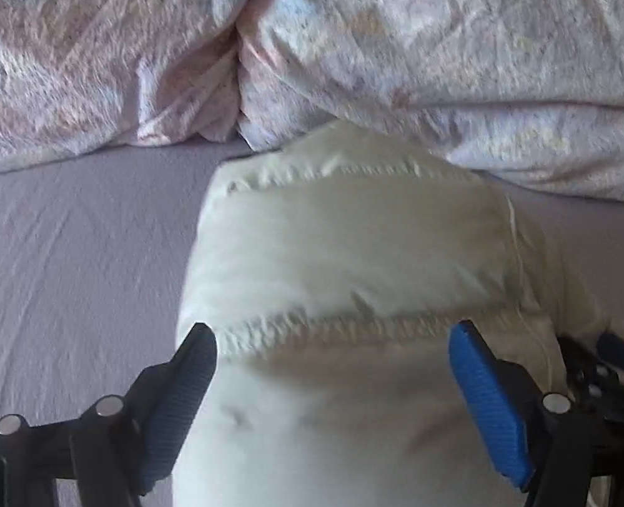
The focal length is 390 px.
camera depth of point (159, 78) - 28.2 cm
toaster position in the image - no toaster visible
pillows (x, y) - (463, 31)
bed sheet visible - true
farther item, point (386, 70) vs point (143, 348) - point (386, 70)
